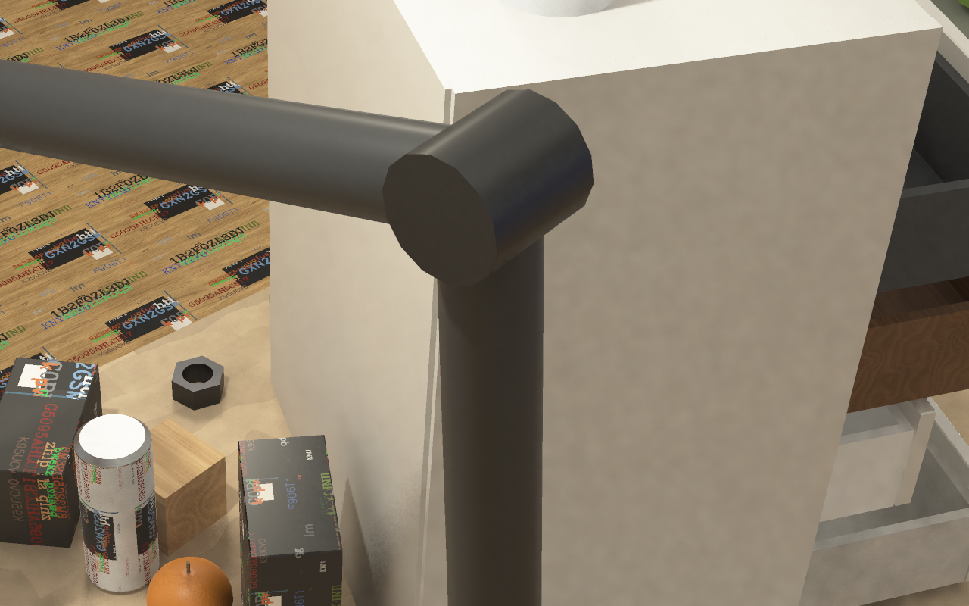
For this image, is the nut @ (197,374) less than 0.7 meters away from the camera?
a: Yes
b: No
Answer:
b: No
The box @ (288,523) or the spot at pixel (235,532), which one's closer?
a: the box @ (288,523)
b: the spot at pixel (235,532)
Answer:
a: the box @ (288,523)
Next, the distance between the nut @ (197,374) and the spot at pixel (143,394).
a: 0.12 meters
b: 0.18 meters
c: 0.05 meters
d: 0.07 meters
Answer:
c: 0.05 meters
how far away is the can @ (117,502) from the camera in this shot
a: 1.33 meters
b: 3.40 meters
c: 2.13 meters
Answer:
a: 1.33 meters
